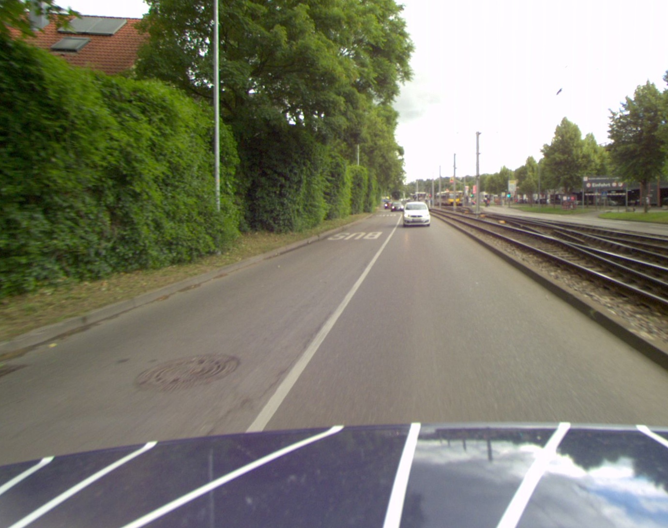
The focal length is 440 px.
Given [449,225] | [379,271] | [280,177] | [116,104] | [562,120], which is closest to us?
[116,104]

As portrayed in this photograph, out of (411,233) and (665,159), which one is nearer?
(411,233)

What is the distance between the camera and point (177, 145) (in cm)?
1043

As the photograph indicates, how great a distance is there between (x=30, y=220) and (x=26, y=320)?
1539 mm

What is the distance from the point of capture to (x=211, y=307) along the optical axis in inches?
319

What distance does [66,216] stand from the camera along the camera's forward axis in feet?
26.1

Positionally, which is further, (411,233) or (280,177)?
(411,233)

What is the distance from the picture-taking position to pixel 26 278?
24.7 feet

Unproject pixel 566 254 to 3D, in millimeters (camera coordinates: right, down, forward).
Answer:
(6402, -191, 11221)

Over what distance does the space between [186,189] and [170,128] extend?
1594mm

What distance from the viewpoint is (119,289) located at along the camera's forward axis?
8873mm

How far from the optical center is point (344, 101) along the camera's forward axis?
15.6 meters

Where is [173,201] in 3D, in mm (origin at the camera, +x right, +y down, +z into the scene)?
(-3389, -1427, 10413)

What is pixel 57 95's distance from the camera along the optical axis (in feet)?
23.7

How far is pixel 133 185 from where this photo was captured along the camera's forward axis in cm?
900

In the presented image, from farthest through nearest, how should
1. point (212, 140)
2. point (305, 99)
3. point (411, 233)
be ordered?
point (411, 233) > point (305, 99) > point (212, 140)

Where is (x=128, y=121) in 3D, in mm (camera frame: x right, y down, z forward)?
(-3774, -2722, 8905)

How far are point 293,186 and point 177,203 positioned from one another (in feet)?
29.4

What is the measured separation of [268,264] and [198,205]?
8.13 ft

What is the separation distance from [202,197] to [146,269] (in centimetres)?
298

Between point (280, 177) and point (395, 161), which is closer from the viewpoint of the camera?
point (280, 177)

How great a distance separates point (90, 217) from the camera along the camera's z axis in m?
8.42

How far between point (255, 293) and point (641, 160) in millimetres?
38394
